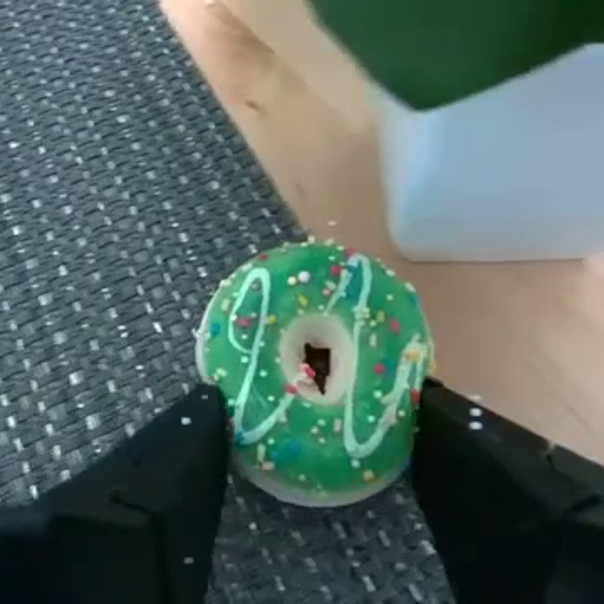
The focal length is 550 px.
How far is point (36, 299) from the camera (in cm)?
12.4
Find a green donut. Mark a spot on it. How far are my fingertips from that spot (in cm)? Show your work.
Where the fingertips would meet: at (317, 398), depth ≈ 10.9 cm
Green donut: at (322, 435), depth ≈ 9.1 cm
Forward = object depth − fingertip depth = 9.1 − 10.9 = -1.8 cm
Right of the fingertips ≈ -0.1 cm
Down from the fingertips ≈ 0.3 cm
Distance = √(forward² + right² + down²) = √((-1.8)² + (-0.1)² + 0.3²) = 1.8 cm
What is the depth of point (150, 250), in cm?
12.9
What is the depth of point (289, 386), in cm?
9.3
